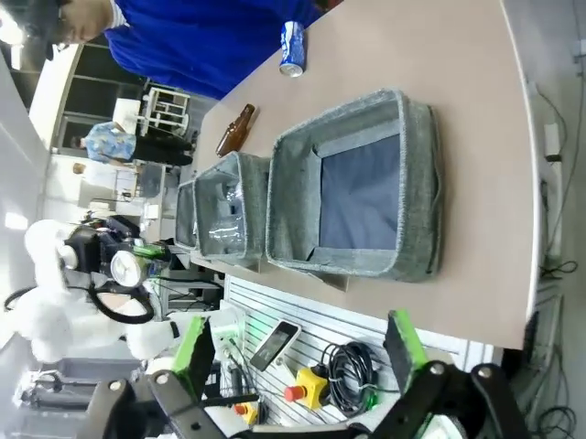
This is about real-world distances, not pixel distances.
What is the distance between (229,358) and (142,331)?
0.319 metres

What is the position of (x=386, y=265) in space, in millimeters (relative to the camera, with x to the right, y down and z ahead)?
(124, 53, 424)

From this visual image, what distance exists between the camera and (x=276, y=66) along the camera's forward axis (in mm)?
784

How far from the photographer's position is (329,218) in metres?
0.555

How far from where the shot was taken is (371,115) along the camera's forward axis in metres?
0.441

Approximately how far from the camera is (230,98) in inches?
40.81

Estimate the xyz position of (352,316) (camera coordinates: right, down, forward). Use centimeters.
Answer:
(12.6, 19.6, 68.1)

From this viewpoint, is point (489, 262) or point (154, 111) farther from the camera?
point (154, 111)

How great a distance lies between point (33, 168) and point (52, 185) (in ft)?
2.227

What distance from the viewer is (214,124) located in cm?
114.4

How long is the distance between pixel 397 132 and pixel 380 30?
20.6 cm

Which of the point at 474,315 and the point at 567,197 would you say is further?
the point at 567,197

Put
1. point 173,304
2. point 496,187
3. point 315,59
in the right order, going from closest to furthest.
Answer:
point 496,187 < point 315,59 < point 173,304

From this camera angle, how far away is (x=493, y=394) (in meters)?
0.086

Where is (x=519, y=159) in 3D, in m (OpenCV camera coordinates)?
(0.244, -0.071, 0.292)

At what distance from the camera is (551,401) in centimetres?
80.7

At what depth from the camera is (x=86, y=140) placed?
11.259 ft

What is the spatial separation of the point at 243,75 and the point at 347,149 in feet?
2.010

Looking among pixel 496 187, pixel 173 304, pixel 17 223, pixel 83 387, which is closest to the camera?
pixel 496 187

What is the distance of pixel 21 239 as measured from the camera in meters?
3.434

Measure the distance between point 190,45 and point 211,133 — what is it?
0.394 m

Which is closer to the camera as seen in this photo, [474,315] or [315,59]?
[474,315]

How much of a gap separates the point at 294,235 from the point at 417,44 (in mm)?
381
